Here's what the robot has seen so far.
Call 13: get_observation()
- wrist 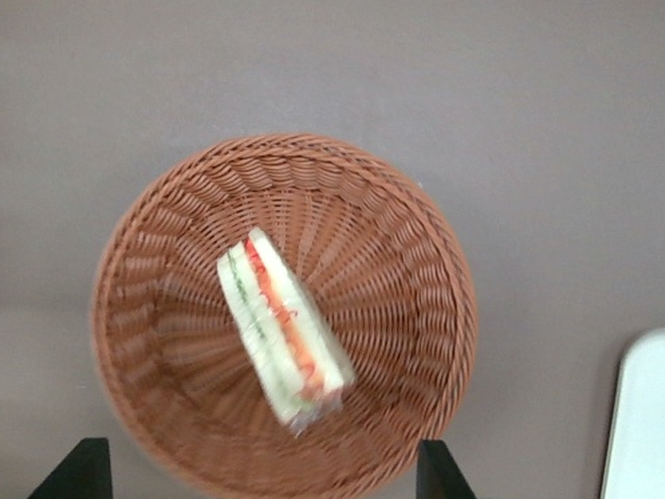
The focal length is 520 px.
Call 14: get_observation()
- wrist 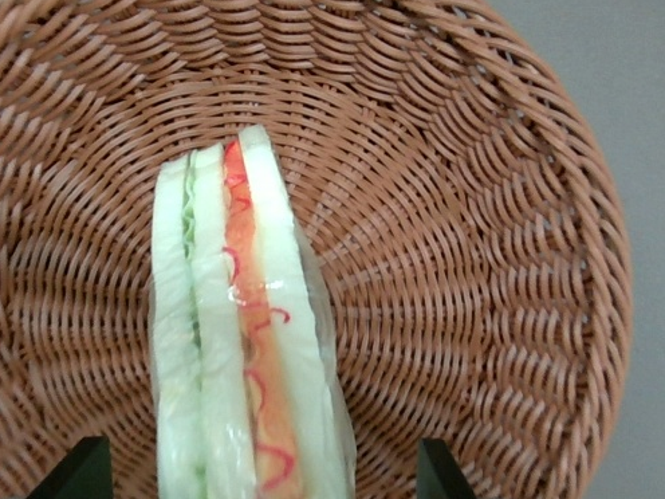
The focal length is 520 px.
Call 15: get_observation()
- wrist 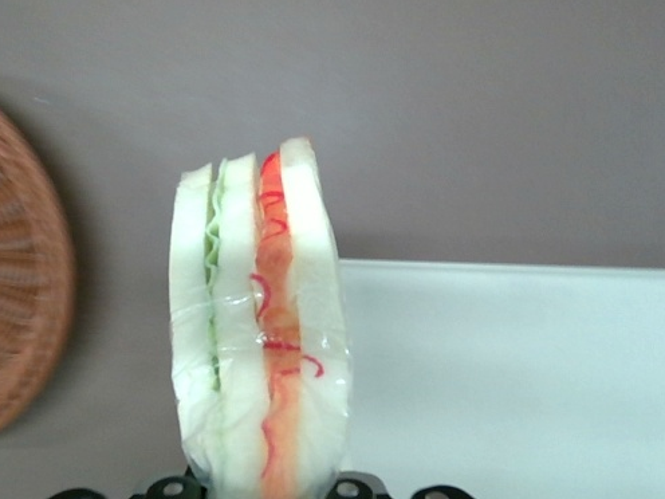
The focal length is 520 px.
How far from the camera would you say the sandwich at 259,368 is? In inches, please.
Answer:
5.2 inches.
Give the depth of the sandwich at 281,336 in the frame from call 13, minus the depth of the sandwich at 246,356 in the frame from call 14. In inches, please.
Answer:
7.9 inches.
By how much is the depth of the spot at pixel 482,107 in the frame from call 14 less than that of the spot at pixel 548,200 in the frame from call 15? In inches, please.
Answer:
8.1 inches.
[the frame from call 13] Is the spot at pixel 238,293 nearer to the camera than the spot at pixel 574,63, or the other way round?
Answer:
The spot at pixel 238,293.
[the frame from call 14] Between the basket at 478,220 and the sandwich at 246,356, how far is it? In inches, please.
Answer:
5.4 inches.
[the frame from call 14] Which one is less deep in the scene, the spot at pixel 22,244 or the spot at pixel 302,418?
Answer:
The spot at pixel 302,418.
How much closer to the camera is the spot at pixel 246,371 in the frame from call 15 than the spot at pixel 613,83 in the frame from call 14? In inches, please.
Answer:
4.7 inches.
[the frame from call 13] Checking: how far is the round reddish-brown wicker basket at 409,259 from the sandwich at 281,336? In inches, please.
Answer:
5.4 inches.
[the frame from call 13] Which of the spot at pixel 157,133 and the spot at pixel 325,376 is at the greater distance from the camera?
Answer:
The spot at pixel 157,133.
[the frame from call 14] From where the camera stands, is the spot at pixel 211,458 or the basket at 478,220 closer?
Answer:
The spot at pixel 211,458.
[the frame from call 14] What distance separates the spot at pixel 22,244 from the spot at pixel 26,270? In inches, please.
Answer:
0.5 inches.
